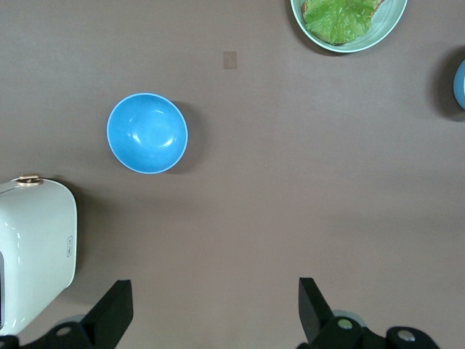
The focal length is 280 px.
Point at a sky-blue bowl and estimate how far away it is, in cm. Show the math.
Pixel: (146, 126)
Endpoints: (107, 133), (187, 133)
Apparent span = 187 - 107 = 80 px
Physical span ≈ 13.3 cm
Distance from the camera = focal length * physical span / apparent span = 280 * 13.3 / 80 = 46.5 cm
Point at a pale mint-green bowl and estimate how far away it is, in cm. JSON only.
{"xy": [388, 14], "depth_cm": 47.2}
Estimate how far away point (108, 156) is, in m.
0.531
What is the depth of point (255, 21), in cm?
48.5
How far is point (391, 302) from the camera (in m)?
0.611
